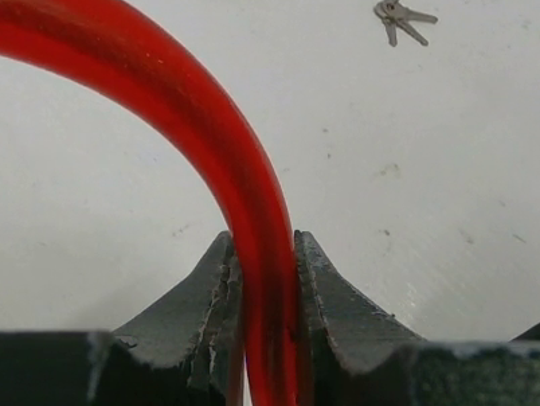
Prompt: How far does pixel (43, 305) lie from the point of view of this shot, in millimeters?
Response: It's roughly 183 millimeters from the lens.

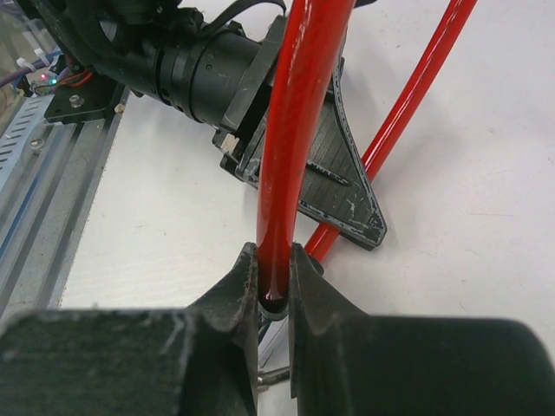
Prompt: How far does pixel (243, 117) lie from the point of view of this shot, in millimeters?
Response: It's roughly 170 millimeters from the lens.

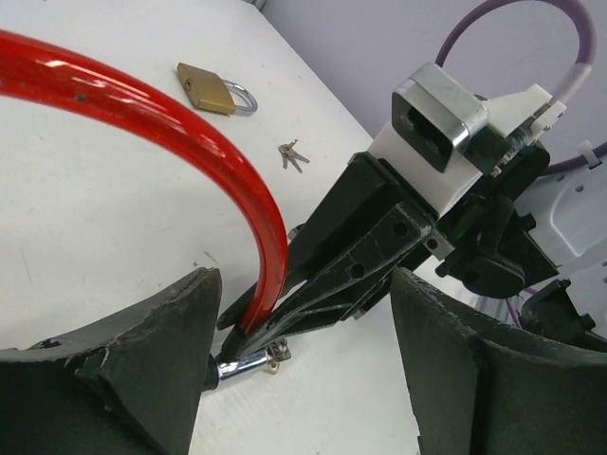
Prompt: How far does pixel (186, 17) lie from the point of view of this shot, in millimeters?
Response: It's roughly 542 millimeters from the lens.

